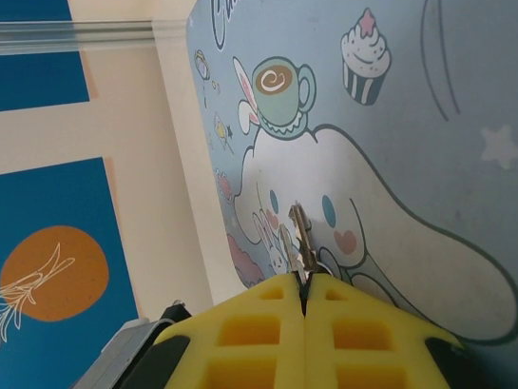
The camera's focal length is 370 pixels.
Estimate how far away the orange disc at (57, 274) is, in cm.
64.1
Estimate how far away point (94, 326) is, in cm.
66.4
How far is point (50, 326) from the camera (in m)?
0.64
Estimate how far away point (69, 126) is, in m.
0.69
